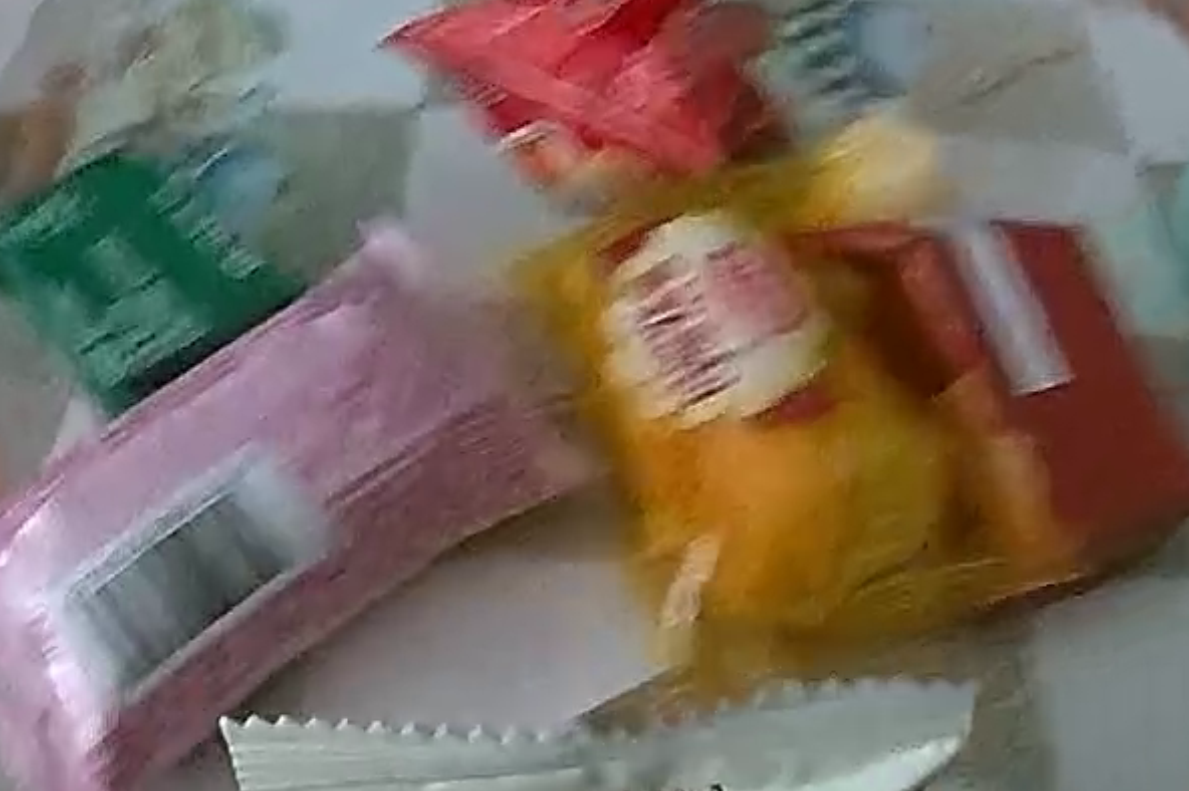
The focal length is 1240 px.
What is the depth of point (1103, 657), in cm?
20.6
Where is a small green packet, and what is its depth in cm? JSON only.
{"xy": [125, 274], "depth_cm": 22.3}
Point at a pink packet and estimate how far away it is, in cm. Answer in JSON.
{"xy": [360, 436], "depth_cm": 18.6}
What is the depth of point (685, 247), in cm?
20.0
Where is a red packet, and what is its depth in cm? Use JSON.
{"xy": [605, 65], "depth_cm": 22.7}
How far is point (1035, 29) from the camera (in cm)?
32.1
